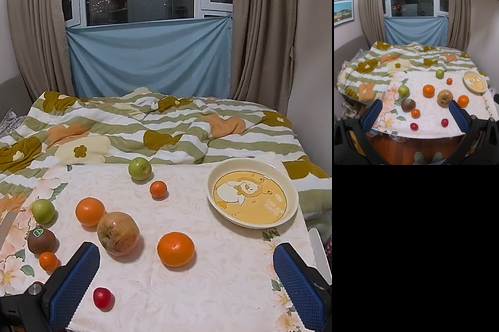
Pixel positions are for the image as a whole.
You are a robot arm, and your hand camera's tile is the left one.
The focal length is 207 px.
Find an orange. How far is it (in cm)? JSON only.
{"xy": [175, 249], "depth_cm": 30.4}
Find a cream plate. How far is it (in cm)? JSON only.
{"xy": [253, 192], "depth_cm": 43.6}
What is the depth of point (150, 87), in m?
1.530
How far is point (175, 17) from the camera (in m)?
1.158
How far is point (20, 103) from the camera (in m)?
1.186
